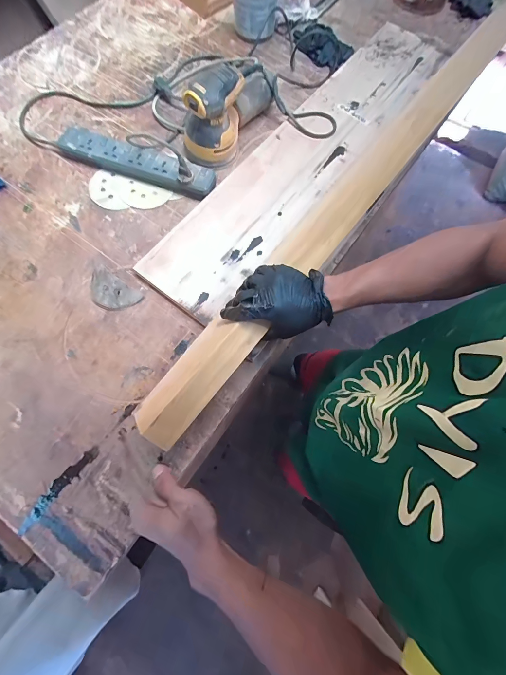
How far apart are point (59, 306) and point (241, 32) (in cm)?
87.7

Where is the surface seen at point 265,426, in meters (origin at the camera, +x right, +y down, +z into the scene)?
(0.060, 0.417, 1.310)

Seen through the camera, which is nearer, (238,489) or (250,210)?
(250,210)

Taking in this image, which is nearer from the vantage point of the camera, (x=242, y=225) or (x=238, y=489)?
(x=242, y=225)

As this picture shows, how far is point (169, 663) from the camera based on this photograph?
3.597 ft

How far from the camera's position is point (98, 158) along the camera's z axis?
59.8 cm

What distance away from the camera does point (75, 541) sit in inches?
16.54

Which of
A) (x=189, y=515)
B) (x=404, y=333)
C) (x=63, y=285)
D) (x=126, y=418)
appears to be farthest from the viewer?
(x=63, y=285)

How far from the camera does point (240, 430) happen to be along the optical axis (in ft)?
4.17

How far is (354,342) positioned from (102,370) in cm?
118.1

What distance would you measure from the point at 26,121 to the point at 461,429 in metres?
1.00

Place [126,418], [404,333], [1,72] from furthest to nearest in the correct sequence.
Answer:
1. [1,72]
2. [126,418]
3. [404,333]

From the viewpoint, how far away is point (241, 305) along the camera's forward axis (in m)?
0.39

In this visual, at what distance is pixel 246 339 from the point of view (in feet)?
1.35

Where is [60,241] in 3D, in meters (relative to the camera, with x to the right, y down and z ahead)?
(-0.390, -0.194, 0.568)

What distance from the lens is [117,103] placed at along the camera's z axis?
67.9cm

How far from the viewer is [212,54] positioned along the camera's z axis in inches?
29.35

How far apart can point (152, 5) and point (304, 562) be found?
193.4cm

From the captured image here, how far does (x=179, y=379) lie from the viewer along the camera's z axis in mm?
398

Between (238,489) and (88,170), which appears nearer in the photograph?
(88,170)

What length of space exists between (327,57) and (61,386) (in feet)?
3.29

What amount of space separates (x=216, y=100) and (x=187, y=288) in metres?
0.35

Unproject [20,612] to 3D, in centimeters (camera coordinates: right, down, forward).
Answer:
(-43.8, 51.6, 52.6)
